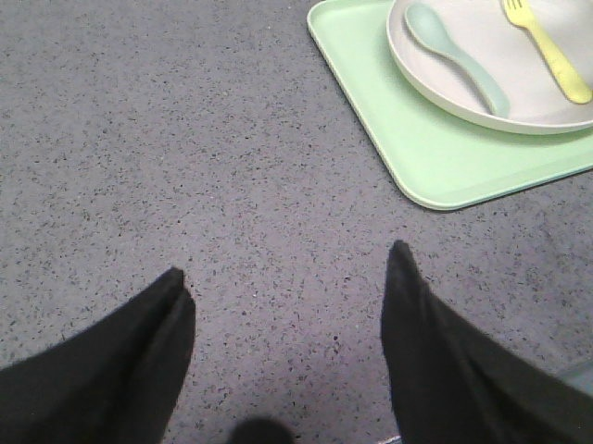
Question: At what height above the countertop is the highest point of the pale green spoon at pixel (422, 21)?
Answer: It reaches 2.5 cm.

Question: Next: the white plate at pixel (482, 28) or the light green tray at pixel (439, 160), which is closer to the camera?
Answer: The nearer one is the light green tray.

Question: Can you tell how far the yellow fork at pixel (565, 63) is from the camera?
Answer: It's 42.1 cm away.

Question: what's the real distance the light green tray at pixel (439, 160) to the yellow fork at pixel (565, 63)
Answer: Straight line: 17.2 cm.

